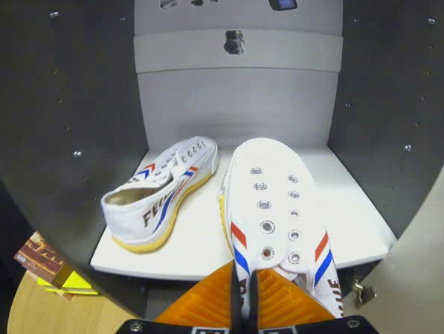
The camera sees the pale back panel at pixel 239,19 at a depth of 314 millimetres.
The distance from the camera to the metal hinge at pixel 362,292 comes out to 247 millimetres.
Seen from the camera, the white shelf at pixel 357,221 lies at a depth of 262 millimetres.
